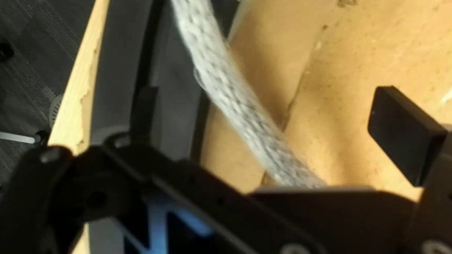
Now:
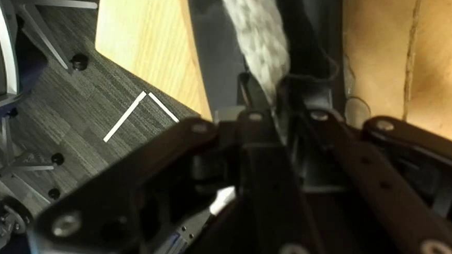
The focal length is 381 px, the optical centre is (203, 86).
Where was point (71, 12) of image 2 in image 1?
[7, 142]
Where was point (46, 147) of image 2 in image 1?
out of view
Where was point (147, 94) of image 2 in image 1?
hidden
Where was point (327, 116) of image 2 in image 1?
on the gripper
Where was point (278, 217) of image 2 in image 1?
on the gripper
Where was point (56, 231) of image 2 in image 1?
on the gripper
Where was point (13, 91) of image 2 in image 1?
out of view
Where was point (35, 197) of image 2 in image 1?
out of view
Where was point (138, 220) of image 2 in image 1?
on the gripper
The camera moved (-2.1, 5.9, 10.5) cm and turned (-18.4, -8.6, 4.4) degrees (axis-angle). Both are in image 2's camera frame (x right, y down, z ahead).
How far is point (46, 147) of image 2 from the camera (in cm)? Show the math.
Same point in image 1: out of view, so can't triangulate
Estimated depth ≈ 193.6 cm
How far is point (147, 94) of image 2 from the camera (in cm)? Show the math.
Same point in image 1: hidden, so can't triangulate
Estimated depth ≈ 142.8 cm
